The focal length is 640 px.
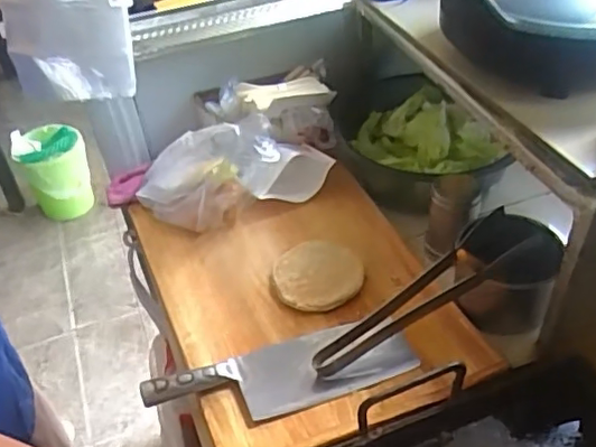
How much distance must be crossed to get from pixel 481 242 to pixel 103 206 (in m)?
1.905

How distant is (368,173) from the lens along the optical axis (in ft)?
3.038

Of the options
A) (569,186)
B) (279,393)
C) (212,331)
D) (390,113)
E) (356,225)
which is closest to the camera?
(569,186)

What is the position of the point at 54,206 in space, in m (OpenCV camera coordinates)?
(-0.909, -0.061, 2.380)

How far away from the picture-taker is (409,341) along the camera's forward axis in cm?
74.5

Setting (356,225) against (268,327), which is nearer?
(268,327)

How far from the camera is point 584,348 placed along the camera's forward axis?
29.84 inches

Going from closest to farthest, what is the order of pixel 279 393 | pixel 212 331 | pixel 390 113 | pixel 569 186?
pixel 569 186, pixel 279 393, pixel 212 331, pixel 390 113

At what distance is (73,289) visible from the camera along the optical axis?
6.700 ft

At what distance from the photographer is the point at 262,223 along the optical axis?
0.925 m

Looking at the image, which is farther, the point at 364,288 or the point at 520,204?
the point at 520,204

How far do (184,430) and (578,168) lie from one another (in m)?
0.714

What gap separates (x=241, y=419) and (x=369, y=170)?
0.403m

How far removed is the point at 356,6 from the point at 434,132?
0.735ft

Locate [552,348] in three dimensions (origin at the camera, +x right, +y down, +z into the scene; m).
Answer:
(0.306, 0.151, 0.774)

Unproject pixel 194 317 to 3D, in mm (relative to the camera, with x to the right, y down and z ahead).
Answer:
(-130, 119, 798)

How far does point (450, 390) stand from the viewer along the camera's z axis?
0.698m

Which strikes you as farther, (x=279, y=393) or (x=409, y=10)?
(x=409, y=10)

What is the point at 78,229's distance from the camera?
7.669 feet

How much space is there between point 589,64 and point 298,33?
1.564 feet

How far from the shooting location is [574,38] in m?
0.667

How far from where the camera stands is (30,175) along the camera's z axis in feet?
7.531

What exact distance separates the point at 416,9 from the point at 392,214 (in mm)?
293
